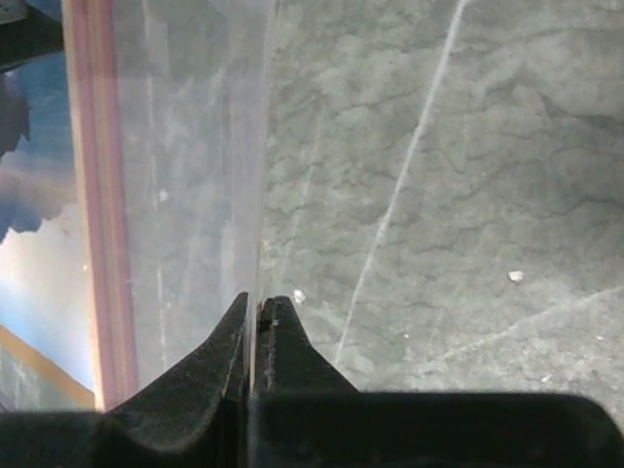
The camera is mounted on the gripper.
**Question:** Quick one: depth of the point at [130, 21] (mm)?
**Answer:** about 325 millimeters

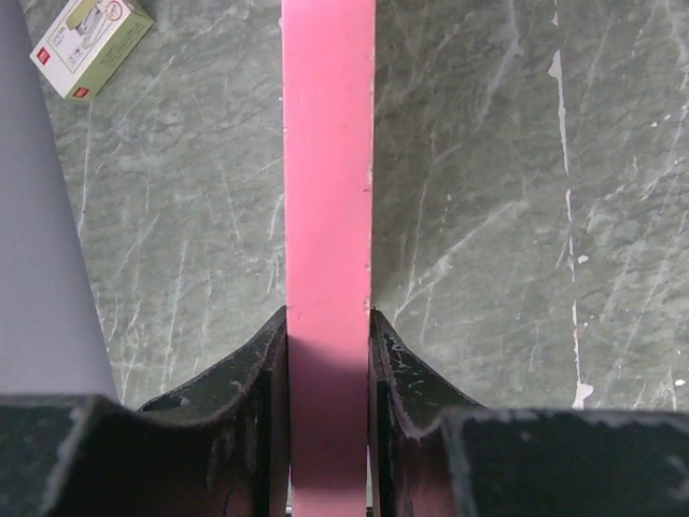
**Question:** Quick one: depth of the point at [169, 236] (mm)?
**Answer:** about 491 millimeters

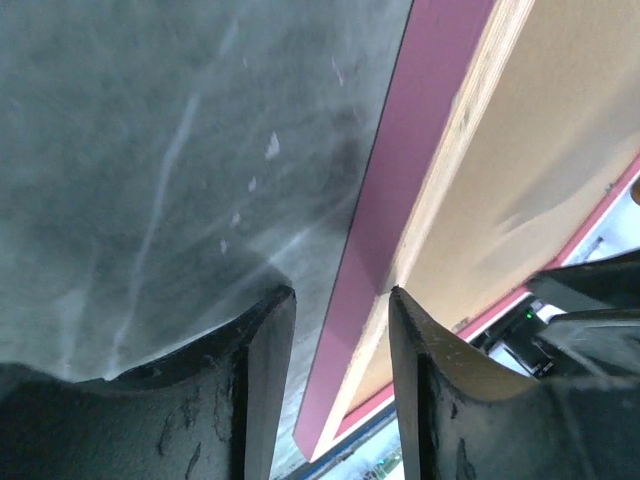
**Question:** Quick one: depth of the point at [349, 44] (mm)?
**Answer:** about 94 millimeters

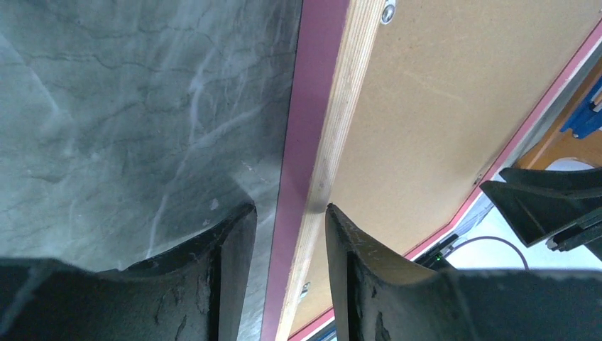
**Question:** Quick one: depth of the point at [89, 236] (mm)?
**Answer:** about 104 millimeters

